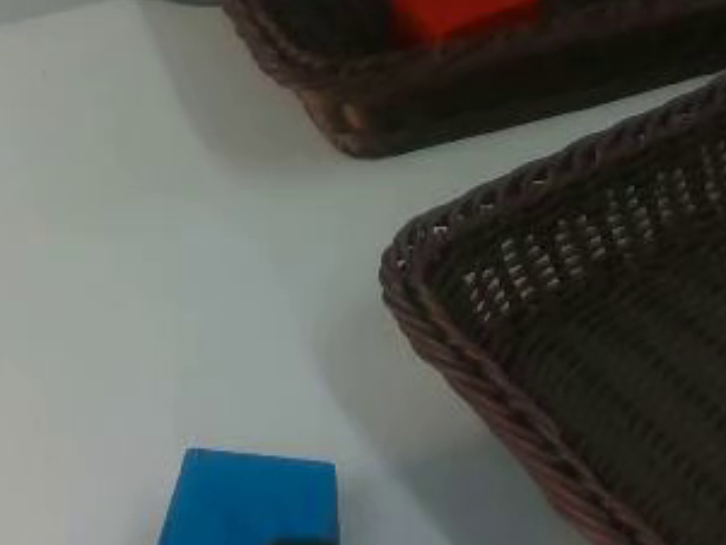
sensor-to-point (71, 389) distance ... 55.8 cm.
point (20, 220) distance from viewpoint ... 62.5 cm.
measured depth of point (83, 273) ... 60.2 cm.
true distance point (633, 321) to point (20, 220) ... 25.8 cm.
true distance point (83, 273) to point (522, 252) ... 18.1 cm.
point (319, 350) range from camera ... 57.0 cm.
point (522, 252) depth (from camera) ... 54.7 cm.
